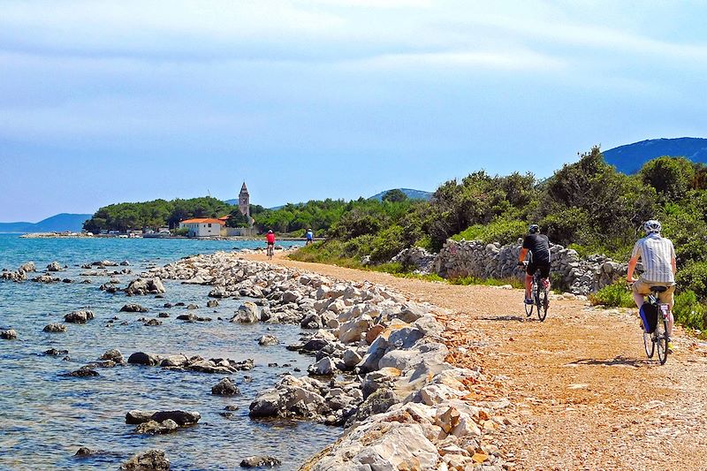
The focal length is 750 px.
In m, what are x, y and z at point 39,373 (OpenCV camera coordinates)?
(-6.46, 2.84, 15.50)

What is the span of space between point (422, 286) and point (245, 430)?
1498 cm

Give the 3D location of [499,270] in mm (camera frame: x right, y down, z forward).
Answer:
(4992, 1207, 25719)

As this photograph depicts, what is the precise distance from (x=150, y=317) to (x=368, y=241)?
70.4 feet

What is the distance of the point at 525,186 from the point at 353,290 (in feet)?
51.2

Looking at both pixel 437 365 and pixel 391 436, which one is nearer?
pixel 391 436

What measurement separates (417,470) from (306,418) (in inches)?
207

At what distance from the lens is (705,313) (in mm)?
14391

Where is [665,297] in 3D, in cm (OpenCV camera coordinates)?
(434, 86, 1049)

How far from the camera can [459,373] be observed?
9.72 m

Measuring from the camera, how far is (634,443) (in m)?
6.97

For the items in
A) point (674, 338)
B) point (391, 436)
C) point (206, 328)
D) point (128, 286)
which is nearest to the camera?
point (391, 436)

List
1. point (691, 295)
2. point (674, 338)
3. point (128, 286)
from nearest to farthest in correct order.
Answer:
point (674, 338)
point (691, 295)
point (128, 286)

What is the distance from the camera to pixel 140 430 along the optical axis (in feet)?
36.3

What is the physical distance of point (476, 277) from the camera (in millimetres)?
27031

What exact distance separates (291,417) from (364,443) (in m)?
4.55

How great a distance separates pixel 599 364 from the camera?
10.6m

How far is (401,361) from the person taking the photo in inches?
469

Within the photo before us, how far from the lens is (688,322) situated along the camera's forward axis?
14.3 meters

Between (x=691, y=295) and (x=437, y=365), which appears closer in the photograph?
(x=437, y=365)

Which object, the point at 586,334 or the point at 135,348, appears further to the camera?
the point at 135,348

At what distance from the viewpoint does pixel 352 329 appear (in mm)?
18031

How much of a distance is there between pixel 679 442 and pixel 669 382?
8.37 ft
